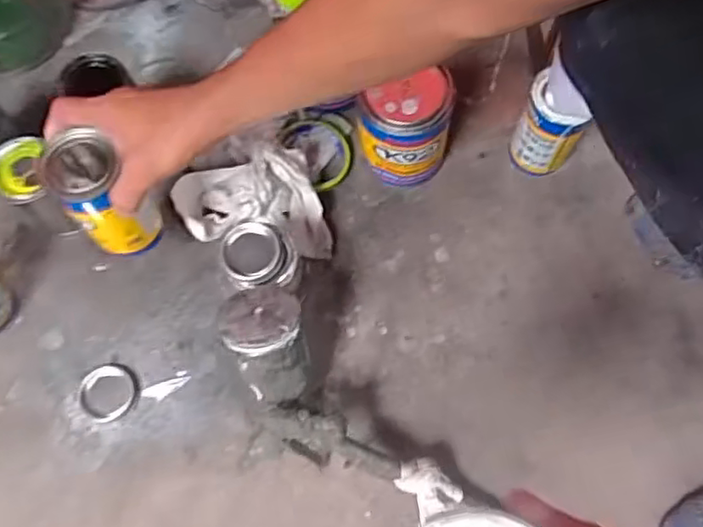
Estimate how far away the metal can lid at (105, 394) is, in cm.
68.1
